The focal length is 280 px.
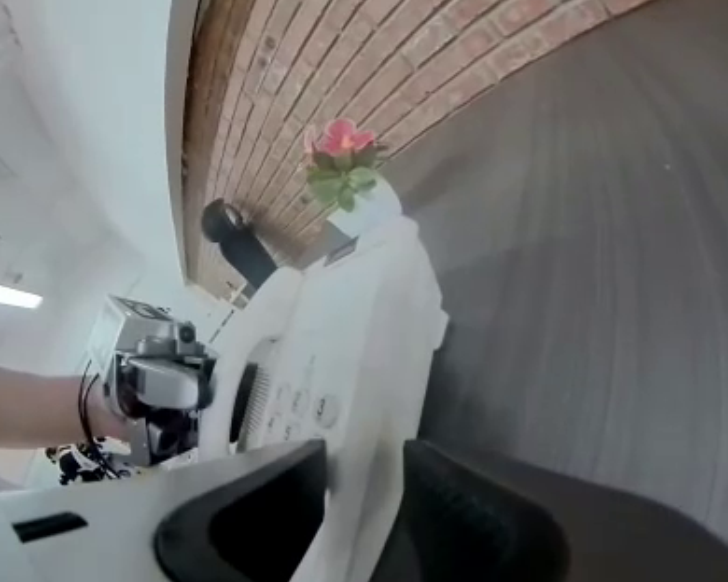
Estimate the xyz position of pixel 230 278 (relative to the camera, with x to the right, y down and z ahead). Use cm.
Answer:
(-129.9, -12.7, 258.9)

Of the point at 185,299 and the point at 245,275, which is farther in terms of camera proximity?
the point at 185,299

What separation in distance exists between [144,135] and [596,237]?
1.433 meters

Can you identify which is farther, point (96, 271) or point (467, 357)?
point (96, 271)

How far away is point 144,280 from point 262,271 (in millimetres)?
3556

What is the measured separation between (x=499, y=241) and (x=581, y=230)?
60 mm

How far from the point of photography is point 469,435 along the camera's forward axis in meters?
0.121

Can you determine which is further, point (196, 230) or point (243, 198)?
point (196, 230)

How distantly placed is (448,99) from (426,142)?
111mm

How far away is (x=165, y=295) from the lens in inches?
141.60

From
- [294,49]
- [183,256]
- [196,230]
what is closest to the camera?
[294,49]

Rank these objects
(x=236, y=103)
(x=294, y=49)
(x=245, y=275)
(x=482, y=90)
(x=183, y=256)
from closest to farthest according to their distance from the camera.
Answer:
(x=482, y=90)
(x=294, y=49)
(x=236, y=103)
(x=245, y=275)
(x=183, y=256)

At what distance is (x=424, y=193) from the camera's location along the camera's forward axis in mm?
367

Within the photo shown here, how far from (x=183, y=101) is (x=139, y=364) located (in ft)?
3.498

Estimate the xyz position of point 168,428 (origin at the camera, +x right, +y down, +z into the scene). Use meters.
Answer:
(-0.169, 0.117, 0.198)

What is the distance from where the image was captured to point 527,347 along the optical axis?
128 mm

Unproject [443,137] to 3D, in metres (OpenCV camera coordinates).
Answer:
(0.147, -0.287, 0.483)

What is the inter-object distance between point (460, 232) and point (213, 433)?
0.820 feet

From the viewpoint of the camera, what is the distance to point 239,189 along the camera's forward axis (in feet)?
4.025

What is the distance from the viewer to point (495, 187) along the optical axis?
0.240 m

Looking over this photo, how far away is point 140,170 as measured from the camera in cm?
120.5

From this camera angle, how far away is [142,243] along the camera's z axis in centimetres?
268.3

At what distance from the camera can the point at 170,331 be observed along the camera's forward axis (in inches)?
9.75
